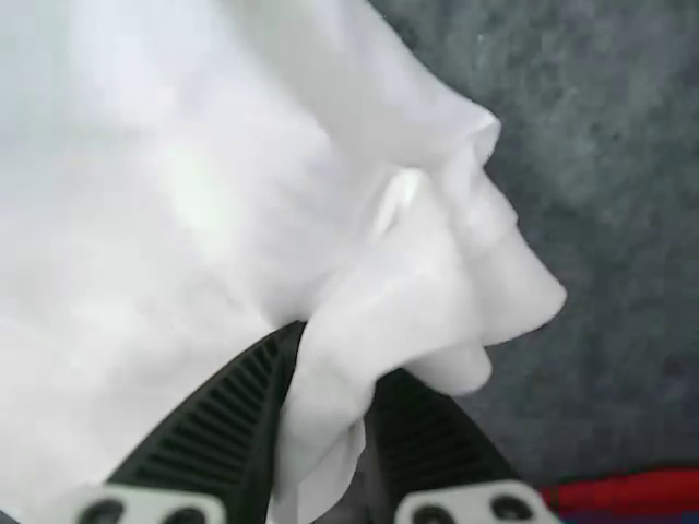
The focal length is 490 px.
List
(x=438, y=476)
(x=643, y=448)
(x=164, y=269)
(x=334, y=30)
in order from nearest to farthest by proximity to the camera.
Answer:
(x=438, y=476) → (x=334, y=30) → (x=164, y=269) → (x=643, y=448)

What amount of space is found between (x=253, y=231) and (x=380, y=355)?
43 millimetres

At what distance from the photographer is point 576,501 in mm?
162

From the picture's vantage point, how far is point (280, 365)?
0.115 meters

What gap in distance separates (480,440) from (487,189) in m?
0.055

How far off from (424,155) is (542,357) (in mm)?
73

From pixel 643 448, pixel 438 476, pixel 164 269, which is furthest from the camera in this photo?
pixel 643 448

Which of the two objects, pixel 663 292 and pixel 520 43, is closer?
pixel 520 43

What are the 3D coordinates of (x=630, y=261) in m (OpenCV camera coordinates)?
(0.071, 0.000, 0.130)

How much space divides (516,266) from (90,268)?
0.355 feet

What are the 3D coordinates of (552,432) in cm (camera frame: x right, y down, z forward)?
(6.1, 5.4, 15.7)

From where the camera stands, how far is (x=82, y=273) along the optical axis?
0.128 metres

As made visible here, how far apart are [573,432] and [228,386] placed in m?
0.113

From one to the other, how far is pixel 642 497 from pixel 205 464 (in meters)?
0.143

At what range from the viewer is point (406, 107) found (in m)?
0.107

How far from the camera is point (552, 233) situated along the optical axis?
0.415ft

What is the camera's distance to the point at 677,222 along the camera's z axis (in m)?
0.124

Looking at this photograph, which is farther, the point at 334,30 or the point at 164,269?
the point at 164,269

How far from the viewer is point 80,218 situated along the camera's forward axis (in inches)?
5.02

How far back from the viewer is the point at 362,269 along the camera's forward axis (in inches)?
4.79

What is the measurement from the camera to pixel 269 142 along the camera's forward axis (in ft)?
0.365

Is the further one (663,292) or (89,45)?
(663,292)

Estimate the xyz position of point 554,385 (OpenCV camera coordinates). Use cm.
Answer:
(5.9, 3.7, 14.9)
